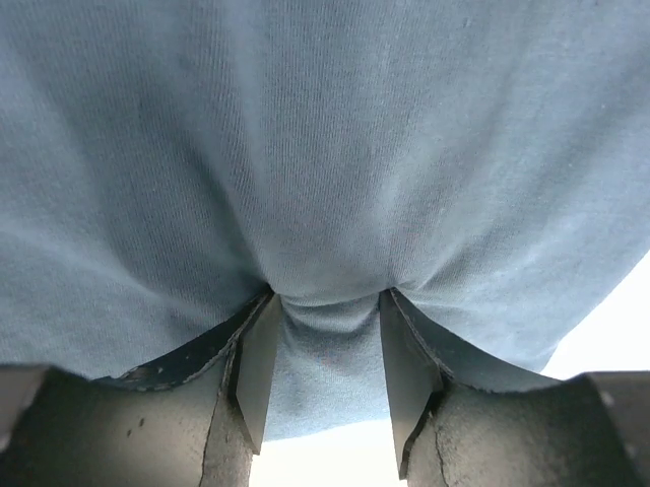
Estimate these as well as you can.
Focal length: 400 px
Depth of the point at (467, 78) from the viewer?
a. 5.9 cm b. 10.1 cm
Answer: b. 10.1 cm
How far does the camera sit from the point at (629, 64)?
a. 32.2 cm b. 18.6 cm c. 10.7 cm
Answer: c. 10.7 cm
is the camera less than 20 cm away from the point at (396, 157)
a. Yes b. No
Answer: a. Yes
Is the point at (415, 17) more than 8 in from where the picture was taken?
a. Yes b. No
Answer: b. No
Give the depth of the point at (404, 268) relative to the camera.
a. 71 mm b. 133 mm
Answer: b. 133 mm
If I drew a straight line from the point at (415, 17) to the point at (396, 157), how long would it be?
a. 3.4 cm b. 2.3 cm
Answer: a. 3.4 cm
